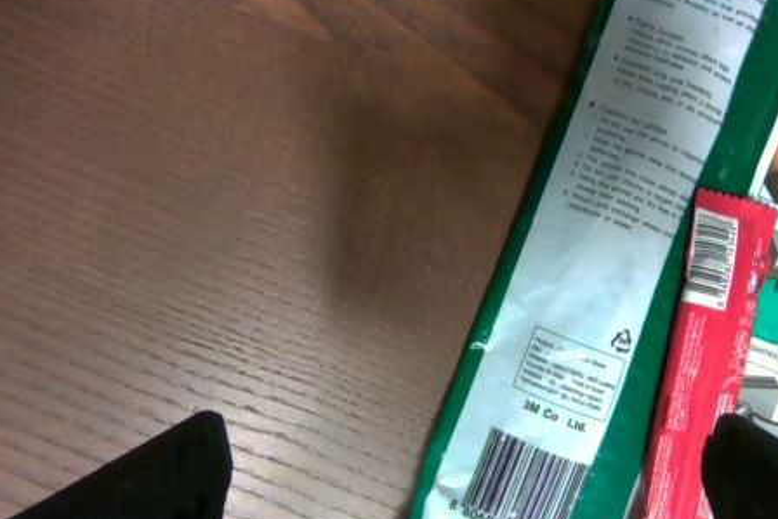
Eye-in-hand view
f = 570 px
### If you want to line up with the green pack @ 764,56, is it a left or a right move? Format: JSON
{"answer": "right"}

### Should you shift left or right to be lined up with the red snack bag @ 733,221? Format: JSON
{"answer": "right"}

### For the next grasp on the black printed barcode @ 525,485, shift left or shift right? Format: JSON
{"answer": "right"}

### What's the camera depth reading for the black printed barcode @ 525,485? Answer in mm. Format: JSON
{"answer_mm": 192}

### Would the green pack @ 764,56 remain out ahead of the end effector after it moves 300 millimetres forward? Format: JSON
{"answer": false}

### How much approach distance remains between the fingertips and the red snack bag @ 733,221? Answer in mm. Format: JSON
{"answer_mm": 109}

